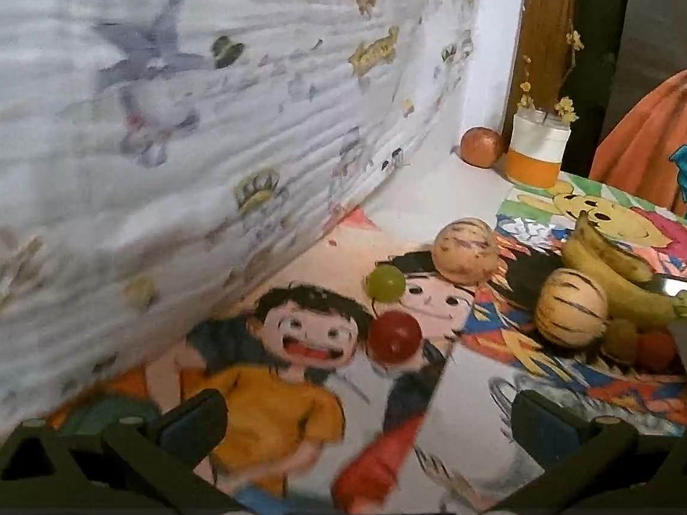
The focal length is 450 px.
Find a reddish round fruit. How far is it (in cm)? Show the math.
Position in the image: (396, 336)
Edges: (367, 337), (422, 337)
Apparent size = 422 − 367 = 55 px
Physical size ≈ 3.1 cm
Depth = focal length × physical size / apparent size = 450 × 3.1 / 55 = 25.4 cm
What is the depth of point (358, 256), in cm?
35.0
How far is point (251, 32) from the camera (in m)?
0.171
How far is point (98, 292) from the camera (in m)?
0.151
